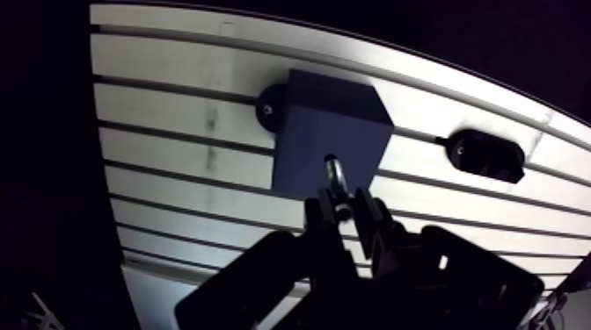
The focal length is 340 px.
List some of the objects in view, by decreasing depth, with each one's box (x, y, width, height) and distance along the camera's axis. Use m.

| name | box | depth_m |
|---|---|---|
| black oval plastic part | [442, 129, 83, 54] | 0.296 |
| dark blue box | [273, 70, 121, 127] | 0.221 |

